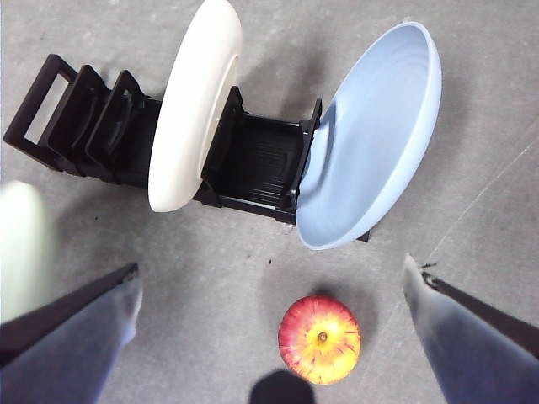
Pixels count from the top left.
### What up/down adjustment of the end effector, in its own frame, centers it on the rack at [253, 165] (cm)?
down: 4.7 cm

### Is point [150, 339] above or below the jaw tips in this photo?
below

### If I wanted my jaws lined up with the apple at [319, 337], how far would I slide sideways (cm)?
right: 3.6 cm

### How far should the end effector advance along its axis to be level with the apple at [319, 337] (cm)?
about 13.4 cm

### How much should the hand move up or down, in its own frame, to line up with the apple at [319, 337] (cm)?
down: 14.5 cm

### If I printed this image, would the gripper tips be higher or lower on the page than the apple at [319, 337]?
higher

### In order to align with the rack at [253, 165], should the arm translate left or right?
left

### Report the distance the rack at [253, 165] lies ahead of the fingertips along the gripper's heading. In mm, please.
about 304 mm

